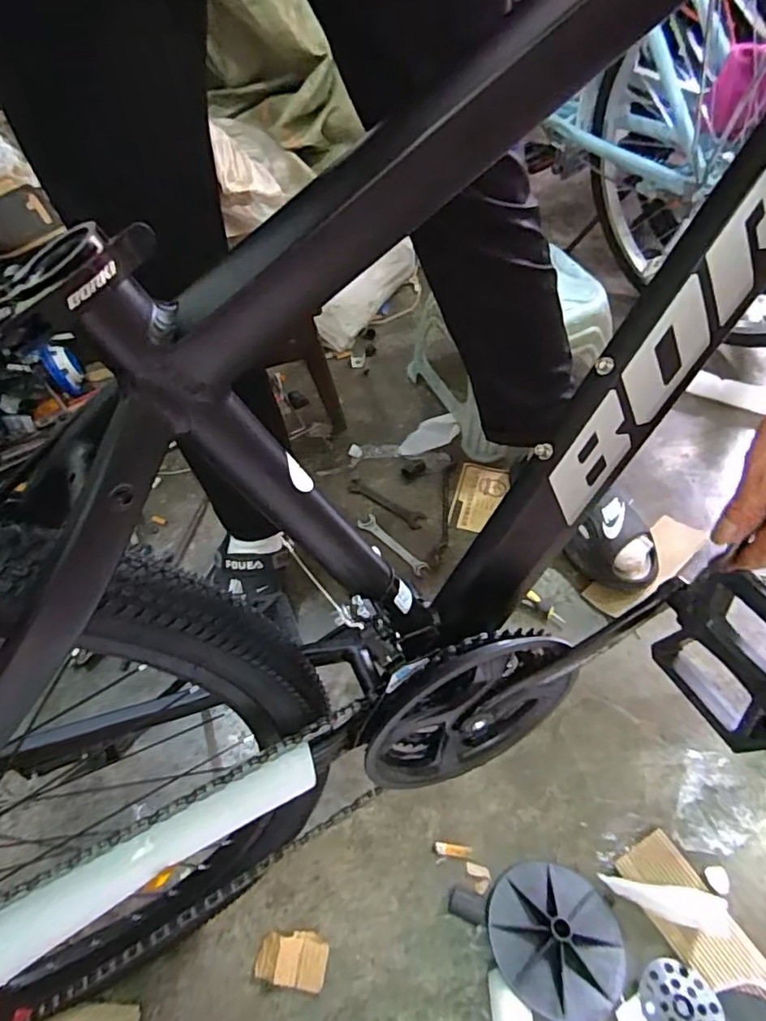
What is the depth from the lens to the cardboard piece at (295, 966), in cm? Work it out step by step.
Edge pixels: (254, 962), (327, 962)
Real size across the view ≈ 7.6 cm
Size in pixels = 327 − 254 = 73 px
Focal length ≈ 560 px
Depth = focal length × real size / size in pixels = 560 × 7.6 / 73 = 58.3 cm
